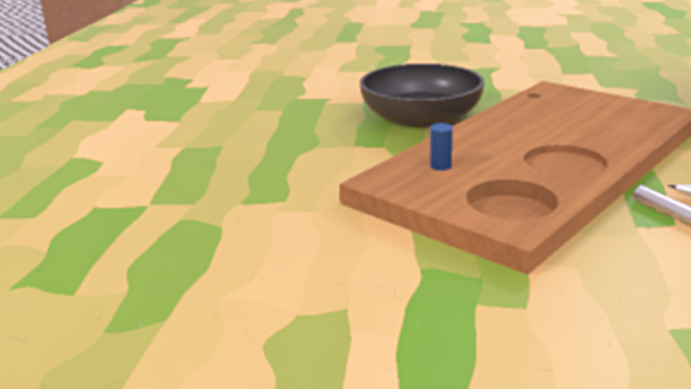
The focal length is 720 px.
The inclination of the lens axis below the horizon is 26°.
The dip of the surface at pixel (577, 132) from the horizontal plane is 0°.
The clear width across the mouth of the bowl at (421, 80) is 78 millimetres.
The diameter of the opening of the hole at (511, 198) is 44 millimetres.
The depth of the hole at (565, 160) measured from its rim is 5 millimetres.
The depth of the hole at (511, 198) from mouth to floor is 9 millimetres.
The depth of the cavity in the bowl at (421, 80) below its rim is 18 millimetres.
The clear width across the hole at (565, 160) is 43 millimetres.
